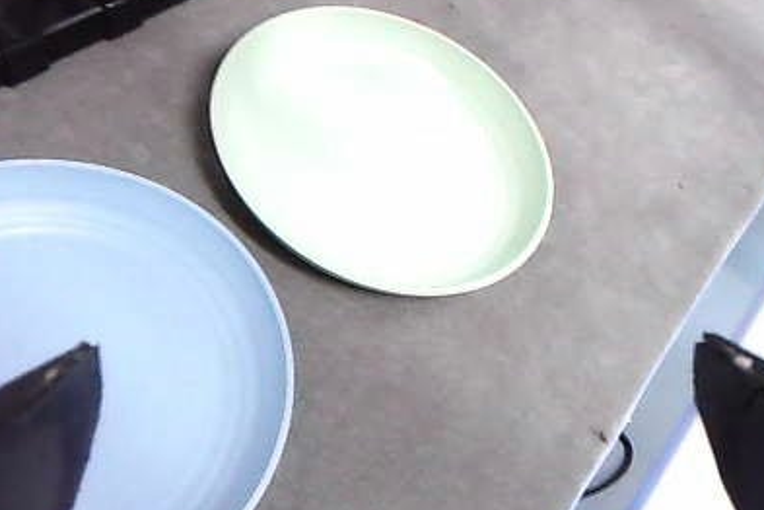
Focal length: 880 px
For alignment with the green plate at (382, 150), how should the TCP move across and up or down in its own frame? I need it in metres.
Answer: left: 0.010m / down: 0.085m
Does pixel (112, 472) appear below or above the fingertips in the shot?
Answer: below
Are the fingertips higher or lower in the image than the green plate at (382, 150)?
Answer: lower
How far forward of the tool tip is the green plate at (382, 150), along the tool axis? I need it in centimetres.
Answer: 37.0cm
